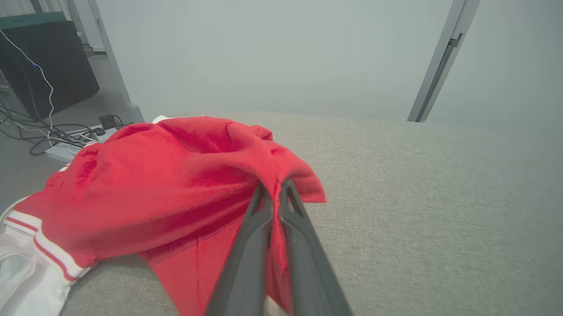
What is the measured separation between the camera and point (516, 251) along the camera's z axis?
0.189m

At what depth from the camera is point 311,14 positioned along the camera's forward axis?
565mm

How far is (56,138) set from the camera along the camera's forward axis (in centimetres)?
100.5

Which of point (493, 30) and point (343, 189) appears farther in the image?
point (493, 30)

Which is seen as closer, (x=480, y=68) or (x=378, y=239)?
(x=378, y=239)

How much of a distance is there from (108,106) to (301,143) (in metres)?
1.645

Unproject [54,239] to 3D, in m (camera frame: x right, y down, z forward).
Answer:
(-0.197, 0.063, 0.178)

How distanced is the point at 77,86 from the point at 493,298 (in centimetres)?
208.7

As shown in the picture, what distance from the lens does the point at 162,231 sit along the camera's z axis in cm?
17.8

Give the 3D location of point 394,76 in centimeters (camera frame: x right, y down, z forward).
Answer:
(33.7, -27.3, 63.7)

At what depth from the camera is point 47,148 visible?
975 mm

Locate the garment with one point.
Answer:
(167, 184)

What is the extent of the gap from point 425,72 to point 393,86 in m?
0.092

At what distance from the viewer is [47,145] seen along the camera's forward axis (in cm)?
99.1

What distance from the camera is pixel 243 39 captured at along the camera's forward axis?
0.616 m

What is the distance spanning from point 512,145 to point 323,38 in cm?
49.0

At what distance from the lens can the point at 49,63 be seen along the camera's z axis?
1191mm

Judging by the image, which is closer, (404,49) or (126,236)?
(126,236)
